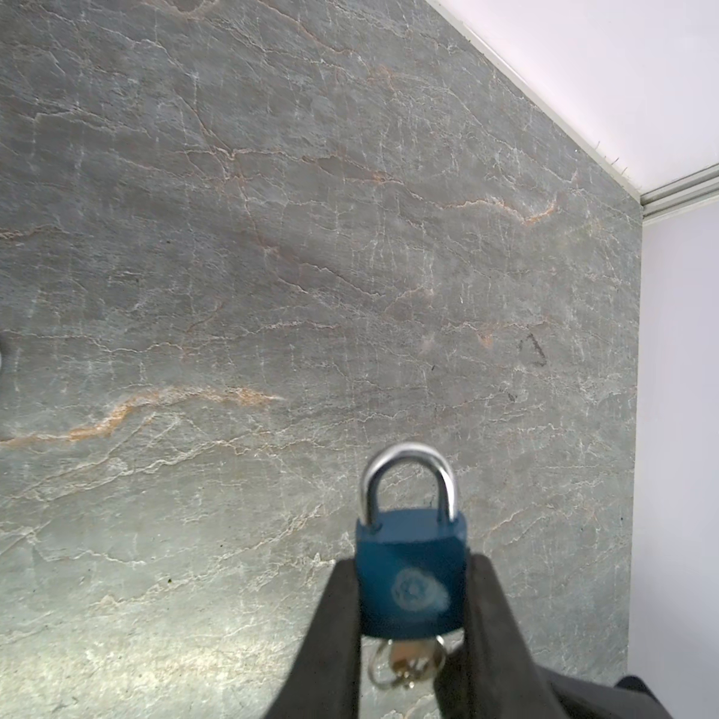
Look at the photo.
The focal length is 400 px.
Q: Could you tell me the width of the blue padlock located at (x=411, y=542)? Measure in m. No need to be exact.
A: 0.02 m.
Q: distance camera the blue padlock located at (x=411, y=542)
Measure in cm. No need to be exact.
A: 8 cm.
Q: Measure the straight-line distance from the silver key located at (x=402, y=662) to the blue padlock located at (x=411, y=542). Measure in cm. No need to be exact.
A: 2 cm.
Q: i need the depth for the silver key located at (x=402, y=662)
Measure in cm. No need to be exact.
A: 6 cm.
